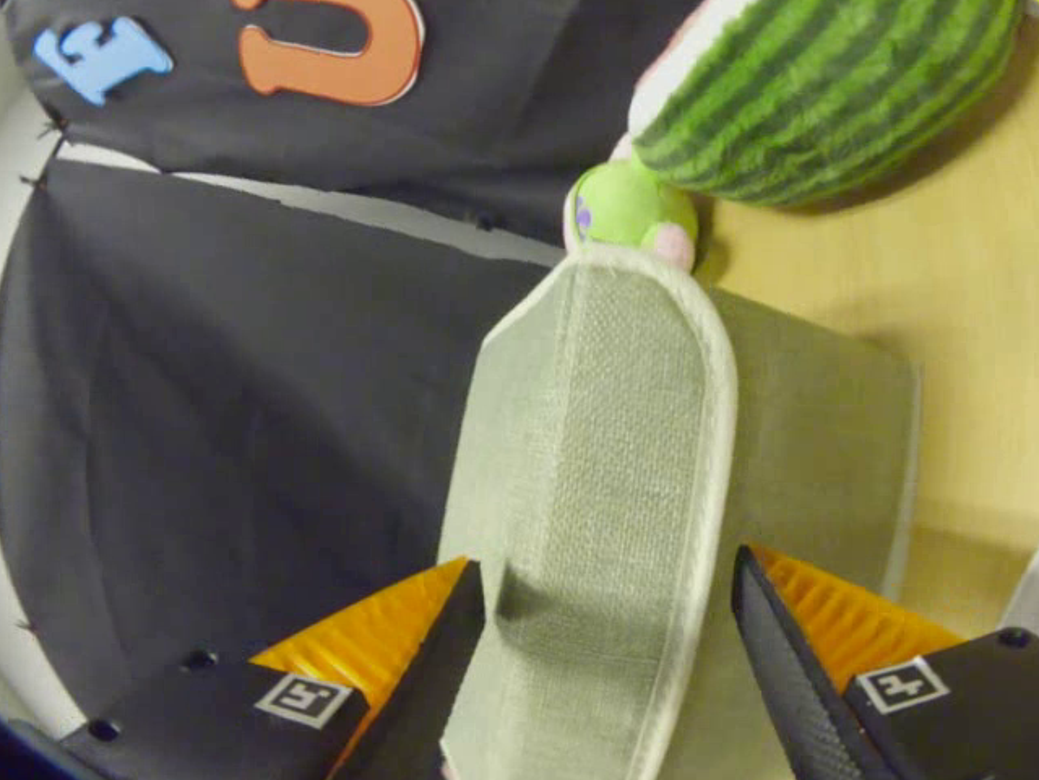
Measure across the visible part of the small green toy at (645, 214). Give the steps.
Actual size ≈ 11.1 cm
Opposite edges: (567, 200), (698, 224)
Apparent size = √((698 − 567)² + (224 − 200)²) = 133 px
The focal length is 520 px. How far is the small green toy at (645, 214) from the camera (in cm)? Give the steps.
Depth = focal length × actual size ÷ apparent size = 520 × 11.1 ÷ 133 = 43.4 cm
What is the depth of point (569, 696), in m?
0.110
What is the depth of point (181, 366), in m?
0.779
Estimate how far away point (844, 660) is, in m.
0.076
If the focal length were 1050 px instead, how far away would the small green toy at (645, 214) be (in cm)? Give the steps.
Depth = focal length × actual size ÷ apparent size = 1050 × 11.1 ÷ 133 = 87.6 cm
